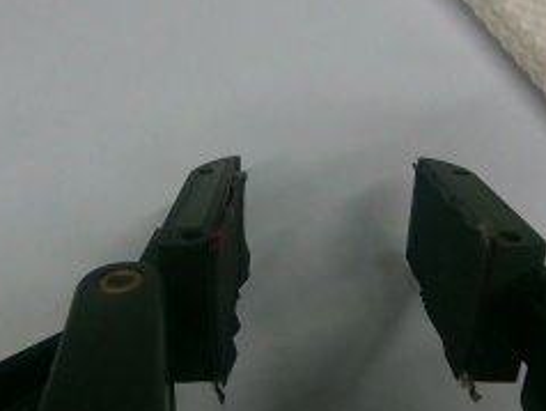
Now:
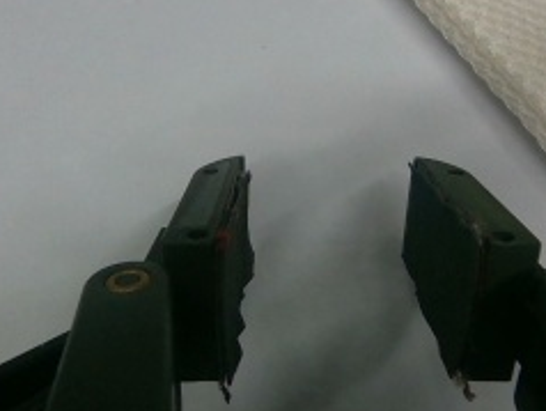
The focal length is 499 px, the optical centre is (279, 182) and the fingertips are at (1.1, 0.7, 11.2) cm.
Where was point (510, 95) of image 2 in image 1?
out of view
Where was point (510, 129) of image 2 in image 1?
out of view
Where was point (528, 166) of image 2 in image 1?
out of view
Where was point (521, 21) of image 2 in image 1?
out of view
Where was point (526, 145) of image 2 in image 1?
out of view
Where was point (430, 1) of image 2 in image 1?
[490, 10]
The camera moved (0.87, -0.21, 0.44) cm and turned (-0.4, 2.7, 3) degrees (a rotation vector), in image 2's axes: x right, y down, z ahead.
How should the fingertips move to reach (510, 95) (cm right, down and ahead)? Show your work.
Same point in image 1: out of view, so can't triangulate
Estimated depth ≈ 12.9 cm
Right of the camera = (x − centre x) × depth / focal length = (510 − 279) × 12.9 / 499 = 6.0 cm
Down from the camera = (y − centre y) × depth / focal length = (95 − 182) × 12.9 / 499 = -2.2 cm
From the fingertips = (right, down, depth) − fingertips = (6.0, -2.2, 12.9) − (1.1, 0.7, 11.2) = (4.9, -2.9, 1.7) cm
Between the fingers? no
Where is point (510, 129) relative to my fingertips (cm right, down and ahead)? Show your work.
Same point in image 1: out of view, so can't triangulate
Estimated depth ≈ 12.7 cm
Right of the camera = (x − centre x) × depth / focal length = (510 − 279) × 12.7 / 499 = 5.9 cm
Down from the camera = (y − centre y) × depth / focal length = (129 − 182) × 12.7 / 499 = -1.3 cm
From the fingertips = (right, down, depth) − fingertips = (5.9, -1.3, 12.7) − (1.1, 0.7, 11.2) = (4.8, -2.0, 1.5) cm
Between the fingers? no
